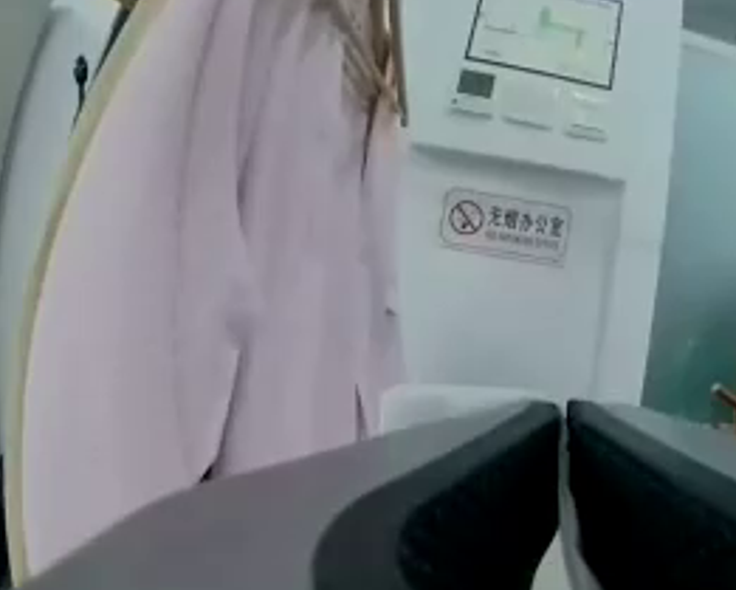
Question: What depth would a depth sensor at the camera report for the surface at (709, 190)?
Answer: 0.91 m.

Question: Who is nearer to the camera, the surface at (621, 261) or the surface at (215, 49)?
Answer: The surface at (215, 49).

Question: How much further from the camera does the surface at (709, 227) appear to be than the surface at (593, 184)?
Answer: 0.23 m.

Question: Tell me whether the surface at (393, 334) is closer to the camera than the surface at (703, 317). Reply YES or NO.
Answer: YES.

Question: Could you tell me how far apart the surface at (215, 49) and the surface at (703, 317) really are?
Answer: 1.28 m.

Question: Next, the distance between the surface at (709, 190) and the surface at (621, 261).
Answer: 0.57 m.

